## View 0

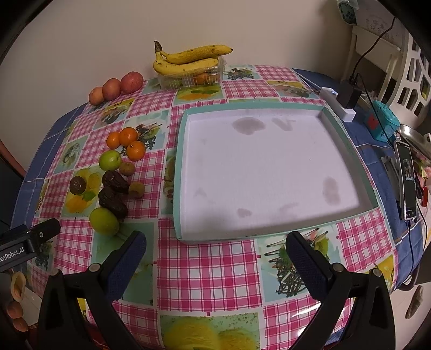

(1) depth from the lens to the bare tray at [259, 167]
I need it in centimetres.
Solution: 23.5 centimetres
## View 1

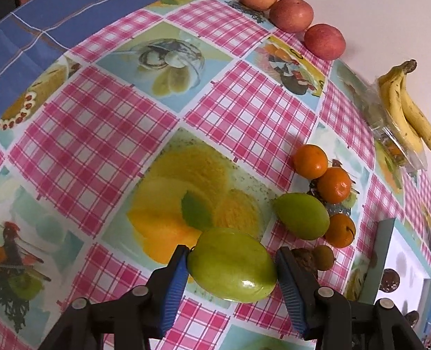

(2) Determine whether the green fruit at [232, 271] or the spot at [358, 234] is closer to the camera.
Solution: The green fruit at [232, 271]
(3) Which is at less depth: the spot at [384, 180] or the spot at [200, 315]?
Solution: The spot at [200, 315]
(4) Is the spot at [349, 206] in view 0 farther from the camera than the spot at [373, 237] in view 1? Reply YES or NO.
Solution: NO
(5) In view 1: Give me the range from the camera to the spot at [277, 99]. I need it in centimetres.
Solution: 23.5 centimetres
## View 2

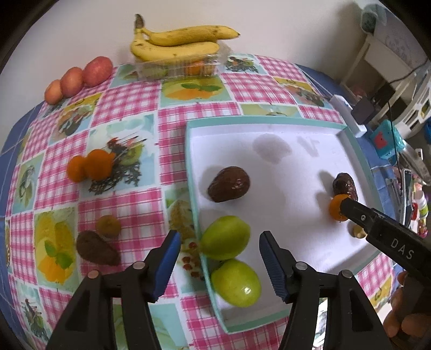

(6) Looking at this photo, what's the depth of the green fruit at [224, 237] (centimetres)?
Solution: 13.0 centimetres
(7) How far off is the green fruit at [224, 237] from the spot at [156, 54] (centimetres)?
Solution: 29.4 centimetres
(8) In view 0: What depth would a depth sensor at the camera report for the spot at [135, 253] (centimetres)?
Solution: 8.4 centimetres
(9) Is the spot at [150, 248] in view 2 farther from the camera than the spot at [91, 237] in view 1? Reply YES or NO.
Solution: YES
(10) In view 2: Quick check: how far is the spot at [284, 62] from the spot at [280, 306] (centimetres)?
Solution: 55.0 centimetres
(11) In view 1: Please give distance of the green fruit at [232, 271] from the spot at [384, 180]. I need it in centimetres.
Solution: 31.2 centimetres
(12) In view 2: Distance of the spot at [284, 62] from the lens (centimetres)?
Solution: 34.3 centimetres
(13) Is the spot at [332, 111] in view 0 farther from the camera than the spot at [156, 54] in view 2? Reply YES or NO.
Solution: YES
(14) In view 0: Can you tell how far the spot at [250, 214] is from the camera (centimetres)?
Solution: 20.2 centimetres
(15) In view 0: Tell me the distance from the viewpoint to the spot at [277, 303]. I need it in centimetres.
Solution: 14.1 centimetres
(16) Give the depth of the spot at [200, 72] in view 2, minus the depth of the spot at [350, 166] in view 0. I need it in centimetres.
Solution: 4.0 centimetres
